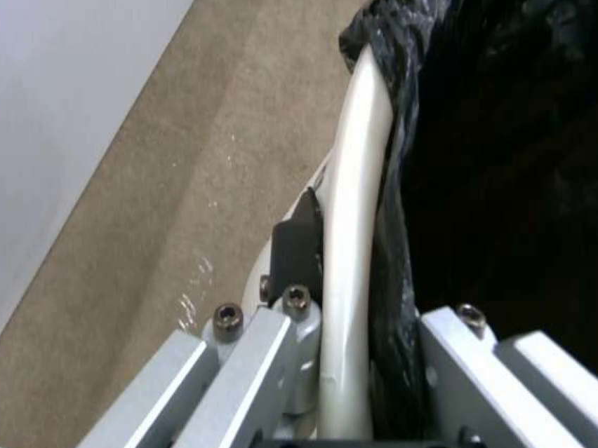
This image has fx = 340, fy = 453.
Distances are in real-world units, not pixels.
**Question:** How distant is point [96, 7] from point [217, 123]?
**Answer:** ~28.9 cm.

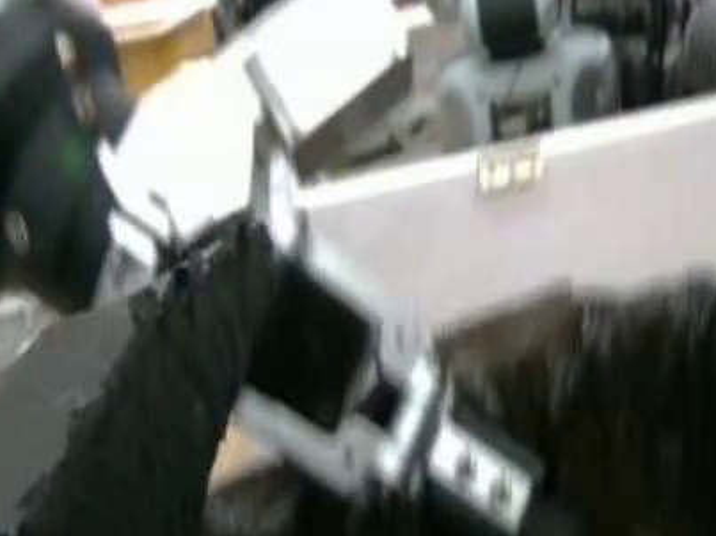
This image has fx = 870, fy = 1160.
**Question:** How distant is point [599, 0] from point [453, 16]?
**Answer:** ~45.9 cm.

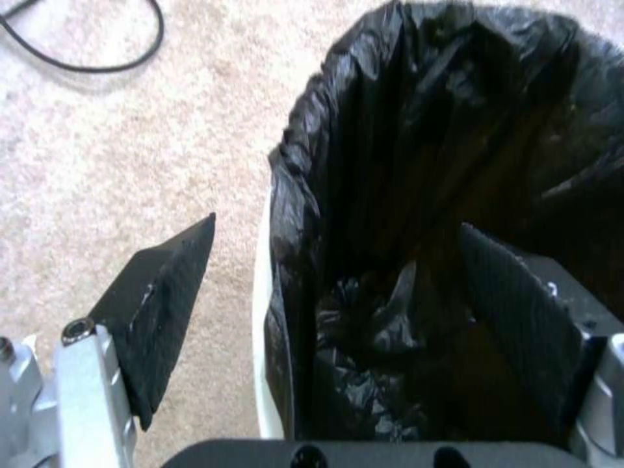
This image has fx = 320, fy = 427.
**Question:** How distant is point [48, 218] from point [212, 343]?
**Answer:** ~22.8 cm.

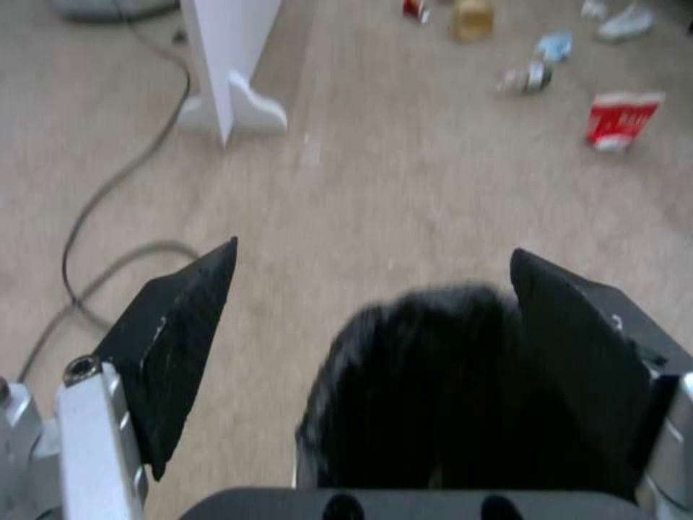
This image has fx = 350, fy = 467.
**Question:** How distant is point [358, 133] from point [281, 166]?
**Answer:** ~21.8 cm.

